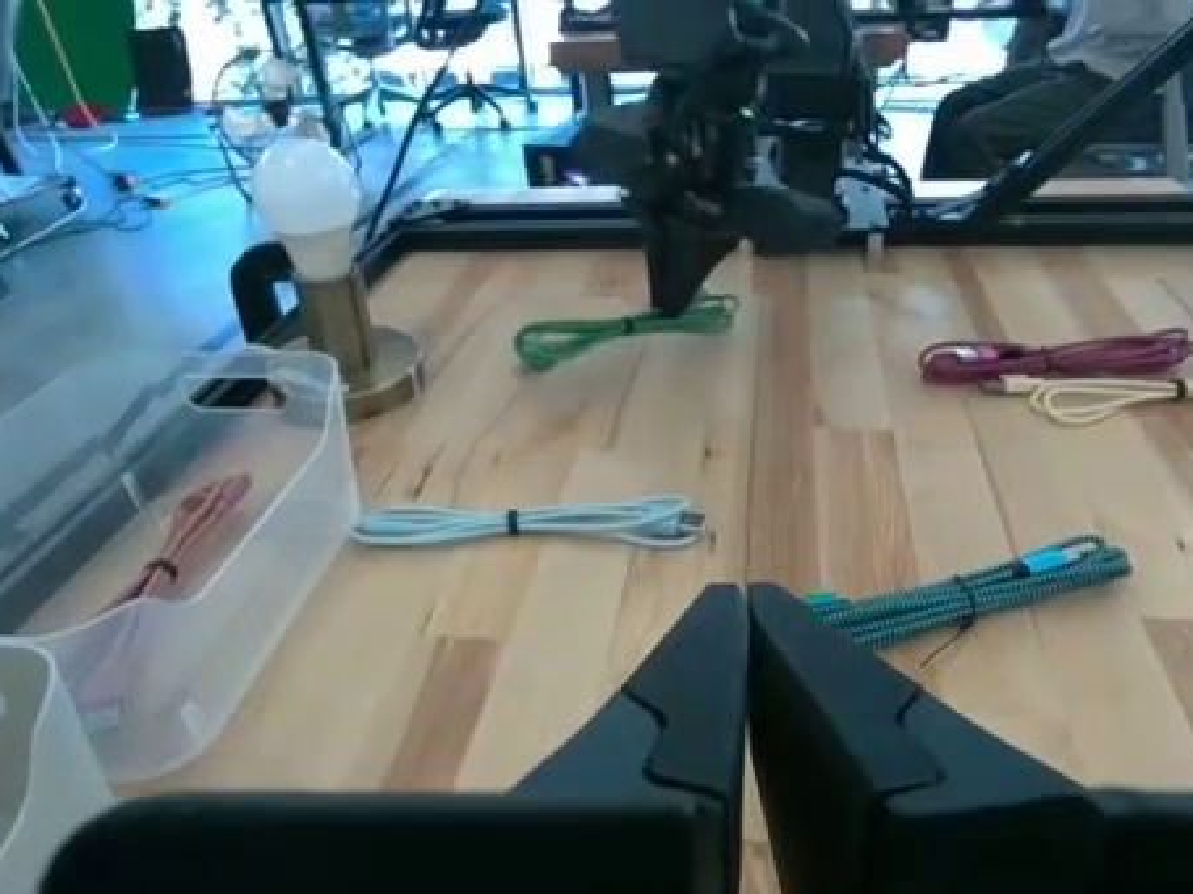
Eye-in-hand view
<question>With x increasing rightward, is the step dx from the white bulb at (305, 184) to the image centre positive?</question>
<answer>yes</answer>
<question>If the robot turns its camera a little to the right, does the white bulb move toward the middle of the view?</question>
<answer>no</answer>
